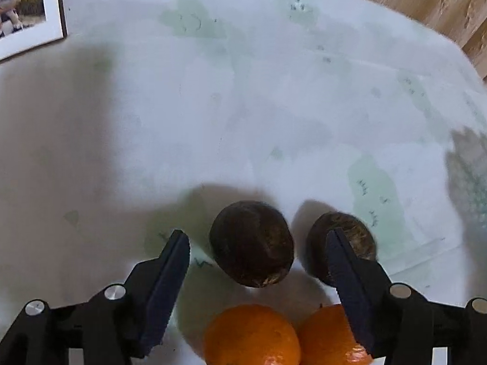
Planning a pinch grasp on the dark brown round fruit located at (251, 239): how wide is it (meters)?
Something like 0.034 meters.

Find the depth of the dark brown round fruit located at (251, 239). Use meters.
Somewhere near 0.114 meters.

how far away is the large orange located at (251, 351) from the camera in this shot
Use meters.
0.087 meters from the camera.

